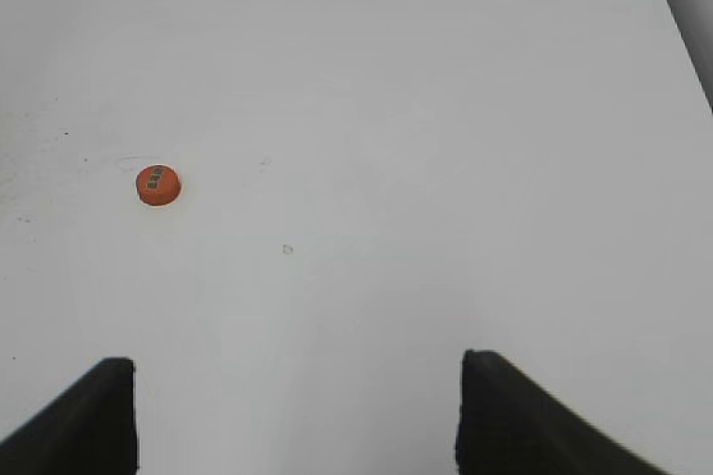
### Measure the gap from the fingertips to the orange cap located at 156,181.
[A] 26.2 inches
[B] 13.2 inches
B

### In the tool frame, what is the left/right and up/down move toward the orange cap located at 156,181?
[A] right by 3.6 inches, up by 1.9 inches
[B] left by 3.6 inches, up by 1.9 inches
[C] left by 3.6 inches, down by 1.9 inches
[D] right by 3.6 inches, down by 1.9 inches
C

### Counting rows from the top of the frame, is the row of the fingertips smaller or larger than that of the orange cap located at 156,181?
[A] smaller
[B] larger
B

